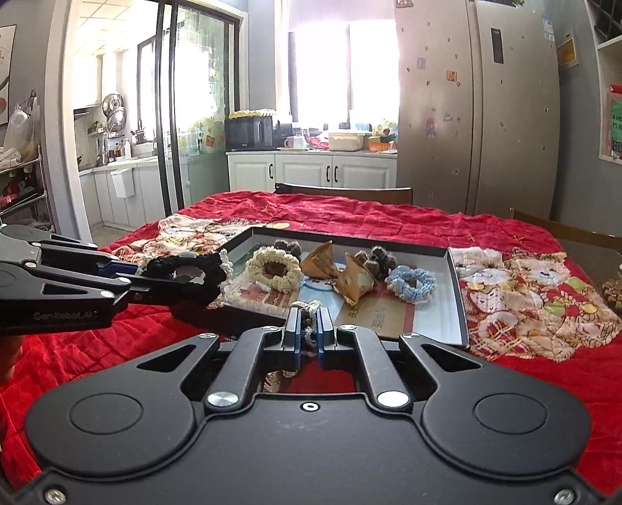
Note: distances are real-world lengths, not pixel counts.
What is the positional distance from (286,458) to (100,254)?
0.198 meters

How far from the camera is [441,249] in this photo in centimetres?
39.2

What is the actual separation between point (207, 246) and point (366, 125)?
1915mm

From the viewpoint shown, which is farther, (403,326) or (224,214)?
(224,214)

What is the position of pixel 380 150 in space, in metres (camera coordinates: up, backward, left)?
(0.661, -1.910, -0.492)

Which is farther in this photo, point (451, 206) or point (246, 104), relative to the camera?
point (246, 104)

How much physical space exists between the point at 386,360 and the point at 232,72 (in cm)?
277.3

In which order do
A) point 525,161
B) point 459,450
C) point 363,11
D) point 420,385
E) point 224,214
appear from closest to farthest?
point 459,450, point 420,385, point 224,214, point 525,161, point 363,11

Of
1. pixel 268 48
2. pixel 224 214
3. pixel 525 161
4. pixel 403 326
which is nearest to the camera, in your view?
pixel 403 326

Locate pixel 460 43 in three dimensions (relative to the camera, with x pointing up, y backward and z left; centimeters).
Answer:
(101.4, -104.7, -76.3)

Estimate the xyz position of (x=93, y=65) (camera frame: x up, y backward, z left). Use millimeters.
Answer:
(2465, -2536, 2971)

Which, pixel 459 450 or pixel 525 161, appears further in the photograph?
pixel 525 161

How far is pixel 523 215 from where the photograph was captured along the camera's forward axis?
2.124 ft

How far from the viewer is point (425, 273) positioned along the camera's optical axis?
0.355m

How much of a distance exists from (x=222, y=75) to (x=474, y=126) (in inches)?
81.58

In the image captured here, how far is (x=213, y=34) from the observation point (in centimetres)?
194.2

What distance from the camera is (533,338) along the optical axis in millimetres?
244

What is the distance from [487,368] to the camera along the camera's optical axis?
6.1cm

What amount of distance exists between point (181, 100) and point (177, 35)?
0.519m

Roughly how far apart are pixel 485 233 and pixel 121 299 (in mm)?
622

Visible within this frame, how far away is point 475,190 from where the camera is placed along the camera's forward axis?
1305mm

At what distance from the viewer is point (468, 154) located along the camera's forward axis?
4.135 feet

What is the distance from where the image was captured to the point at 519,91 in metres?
1.016
